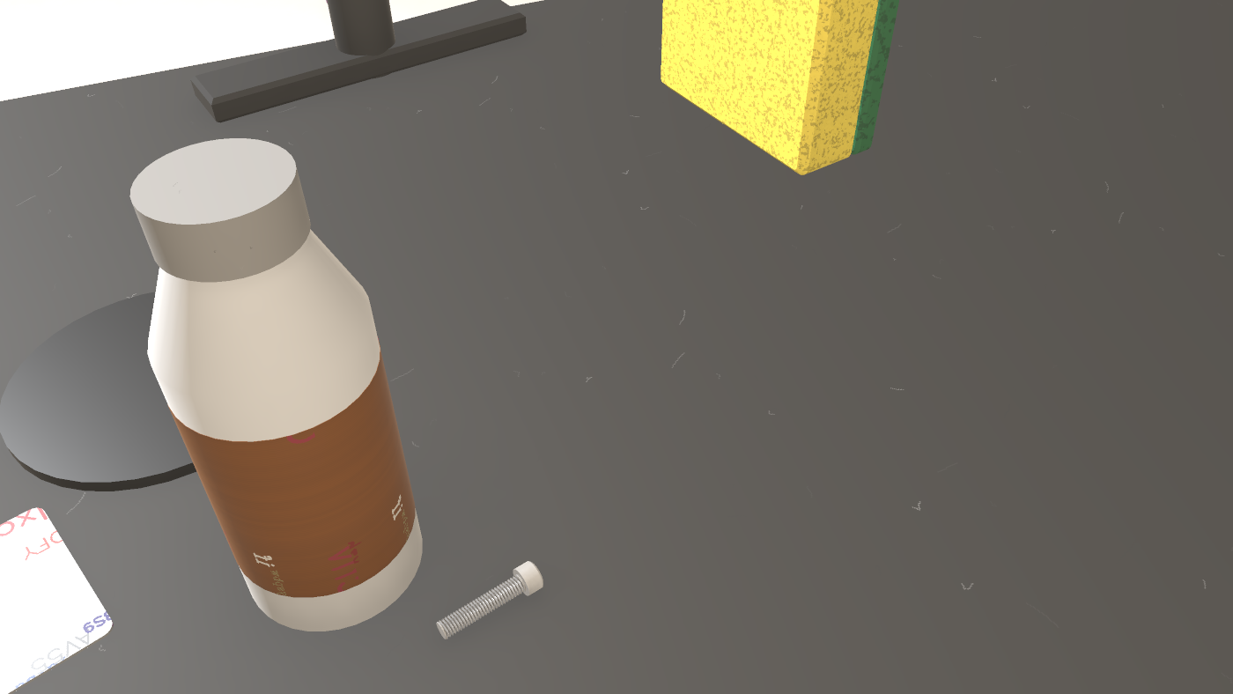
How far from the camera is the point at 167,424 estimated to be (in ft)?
0.970

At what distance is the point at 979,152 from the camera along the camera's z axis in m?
0.418

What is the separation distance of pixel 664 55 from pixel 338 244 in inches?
6.28

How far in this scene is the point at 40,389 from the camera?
30.7 centimetres

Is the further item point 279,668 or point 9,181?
point 9,181

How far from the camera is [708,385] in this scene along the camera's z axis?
0.313 meters

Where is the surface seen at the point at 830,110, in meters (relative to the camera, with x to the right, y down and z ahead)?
(0.051, -0.056, 0.233)

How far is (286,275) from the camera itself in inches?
7.49

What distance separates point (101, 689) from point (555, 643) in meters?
0.109

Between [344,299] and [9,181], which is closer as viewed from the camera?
[344,299]

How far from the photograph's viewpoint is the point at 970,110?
44.5 centimetres

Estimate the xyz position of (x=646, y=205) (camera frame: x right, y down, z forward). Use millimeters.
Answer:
(12, -56, 389)

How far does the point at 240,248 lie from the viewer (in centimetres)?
18.0

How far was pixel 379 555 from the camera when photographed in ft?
0.786

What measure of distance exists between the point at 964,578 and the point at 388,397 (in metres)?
0.156

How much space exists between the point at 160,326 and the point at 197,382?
0.54 inches

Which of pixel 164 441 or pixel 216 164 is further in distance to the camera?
pixel 164 441
